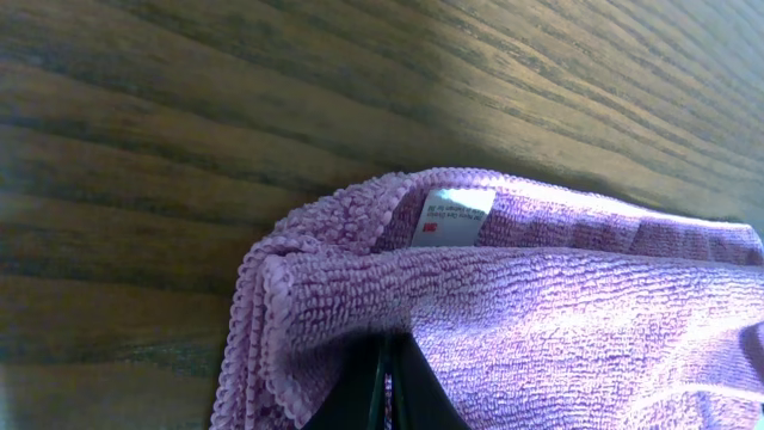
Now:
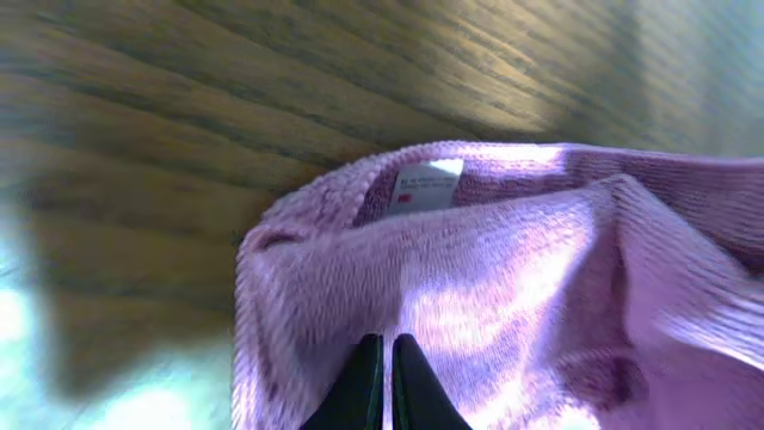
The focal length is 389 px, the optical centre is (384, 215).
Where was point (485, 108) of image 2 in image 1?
[498, 115]
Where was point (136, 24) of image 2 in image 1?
[75, 38]
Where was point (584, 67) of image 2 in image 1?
[604, 64]
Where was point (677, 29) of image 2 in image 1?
[703, 17]
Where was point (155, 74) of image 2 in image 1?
[104, 98]
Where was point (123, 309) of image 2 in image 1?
[79, 378]
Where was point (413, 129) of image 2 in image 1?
[417, 144]
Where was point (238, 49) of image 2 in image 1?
[205, 63]
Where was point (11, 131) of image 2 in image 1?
out of view
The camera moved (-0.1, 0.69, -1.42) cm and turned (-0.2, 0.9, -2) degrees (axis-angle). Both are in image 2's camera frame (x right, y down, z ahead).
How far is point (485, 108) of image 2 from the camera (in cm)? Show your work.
Match in image 1: (498, 115)
Lens distortion: small
With the camera's turn undone = (498, 115) rotated by (0.2, -0.9, 2) degrees = (495, 118)
Disparity in x = 495 − 485 = 10 px
Pixels from centre = 495 − 384 = 111 px
Depth = (focal length × move right − pixels from centre × move ahead) ÷ disparity = (389 × (-0.1) − 111 × (-1.42)) ÷ 10 = (-38.9 − (-157.62)) ÷ 10 = 118.72 ÷ 10 = 11.9 cm
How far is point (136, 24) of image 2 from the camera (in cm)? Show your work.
Match in image 1: (75, 38)
Lens distortion: small
With the camera's turn undone = (75, 38) rotated by (0.2, -0.9, 2) degrees = (71, 23)
Disparity in x = 71 − 136 = -65 px
Pixels from centre = 71 − 384 = -313 px
Depth = (focal length × move right − pixels from centre × move ahead) ÷ disparity = (389 × (-0.1) − (-313) × (-1.42)) ÷ (-65) = (-38.9 − 444.46) ÷ (-65) = -483.36 ÷ (-65) = 7.4 cm
